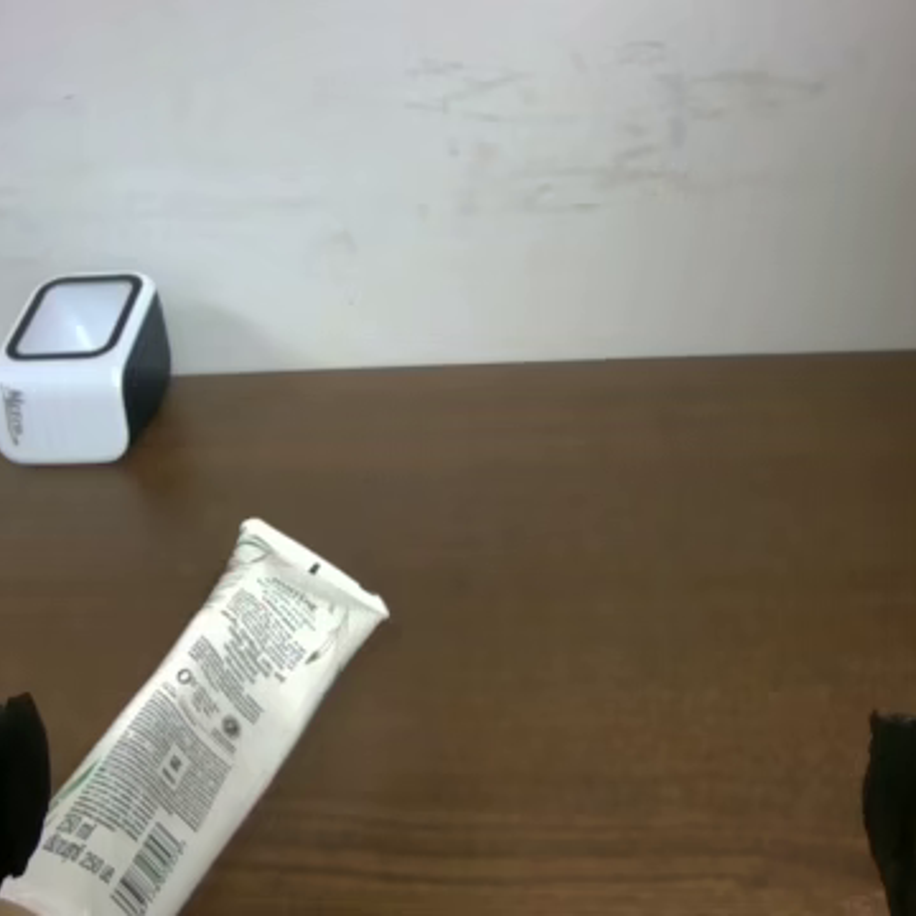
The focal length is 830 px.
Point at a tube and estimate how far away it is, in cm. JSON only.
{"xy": [156, 797], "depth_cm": 25.2}
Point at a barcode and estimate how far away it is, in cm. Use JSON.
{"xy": [156, 856], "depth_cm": 24.3}
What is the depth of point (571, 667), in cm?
34.4
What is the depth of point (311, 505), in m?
0.471
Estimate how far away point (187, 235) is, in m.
0.596
